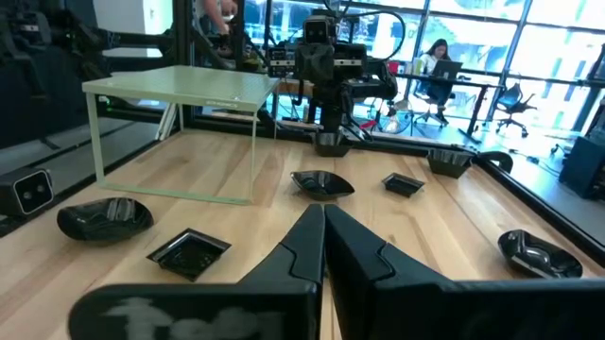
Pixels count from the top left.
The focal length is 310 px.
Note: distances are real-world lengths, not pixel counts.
Going straight from point x=130, y=216 to point x=17, y=145 covers 3.18 m.
Going straight from point x=300, y=127 to point x=62, y=239 covers 0.57 m.
Going straight from point x=502, y=114 to point x=543, y=78 covers 0.62 m.
Ranking point x=502, y=114 and point x=492, y=22 by depth, the farther comes out as point x=502, y=114.
Comparing point x=62, y=239 with point x=17, y=145, the object at greater depth is point x=17, y=145.
